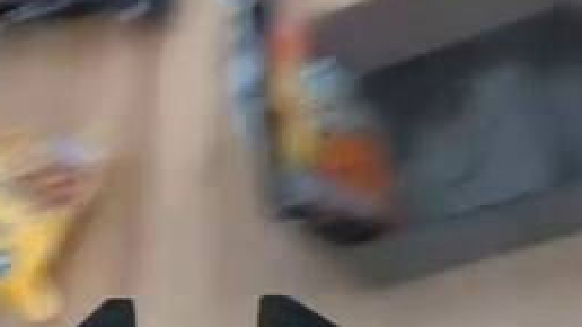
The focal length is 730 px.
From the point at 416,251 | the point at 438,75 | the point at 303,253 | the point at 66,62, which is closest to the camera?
the point at 416,251

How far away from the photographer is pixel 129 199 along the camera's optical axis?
0.424 meters

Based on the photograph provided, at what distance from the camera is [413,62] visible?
1.418ft

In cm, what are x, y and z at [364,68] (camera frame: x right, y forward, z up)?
(3.7, 42.9, 5.2)

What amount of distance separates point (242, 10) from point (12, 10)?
0.242 metres

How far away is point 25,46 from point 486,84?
0.977ft

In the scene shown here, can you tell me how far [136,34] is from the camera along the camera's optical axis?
47.8 centimetres

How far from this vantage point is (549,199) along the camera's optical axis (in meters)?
0.338

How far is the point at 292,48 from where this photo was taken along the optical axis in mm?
304

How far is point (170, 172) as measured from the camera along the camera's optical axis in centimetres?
42.8

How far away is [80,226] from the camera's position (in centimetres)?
42.2

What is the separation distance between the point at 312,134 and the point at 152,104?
192 millimetres

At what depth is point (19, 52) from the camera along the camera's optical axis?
0.491 metres

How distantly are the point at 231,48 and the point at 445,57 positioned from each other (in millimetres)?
123

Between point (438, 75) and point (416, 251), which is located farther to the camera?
point (438, 75)

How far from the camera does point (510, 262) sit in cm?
37.6

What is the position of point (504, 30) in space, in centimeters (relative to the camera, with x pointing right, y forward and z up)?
(11.0, 43.2, 7.1)

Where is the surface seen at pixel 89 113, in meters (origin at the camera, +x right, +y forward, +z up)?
(-0.130, 0.456, 0.032)

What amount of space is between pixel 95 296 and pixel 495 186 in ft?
0.715

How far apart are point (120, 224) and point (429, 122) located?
0.179 meters

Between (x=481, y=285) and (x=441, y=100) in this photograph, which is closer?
(x=481, y=285)

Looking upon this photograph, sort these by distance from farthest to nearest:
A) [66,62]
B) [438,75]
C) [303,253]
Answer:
[66,62]
[438,75]
[303,253]
